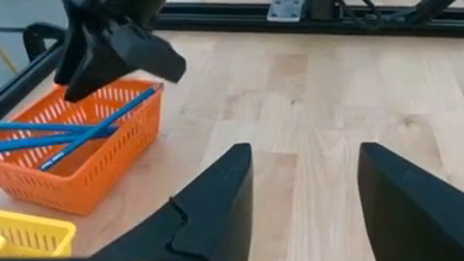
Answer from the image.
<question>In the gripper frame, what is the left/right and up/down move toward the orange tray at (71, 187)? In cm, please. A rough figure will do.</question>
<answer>Centering the claw on the orange tray means moving it 17 centimetres left and 14 centimetres down.</answer>
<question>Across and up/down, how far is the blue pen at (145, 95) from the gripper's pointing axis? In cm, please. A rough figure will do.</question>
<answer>The in-plane displacement from the gripper axis to the blue pen at (145, 95) amounts to 14 centimetres left and 11 centimetres down.</answer>
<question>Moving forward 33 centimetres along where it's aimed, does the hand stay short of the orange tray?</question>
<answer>no</answer>
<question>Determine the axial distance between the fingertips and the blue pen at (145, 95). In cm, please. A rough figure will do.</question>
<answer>Depth-wise, along the approach, the blue pen at (145, 95) lies in front of the fingers by 33 centimetres.</answer>
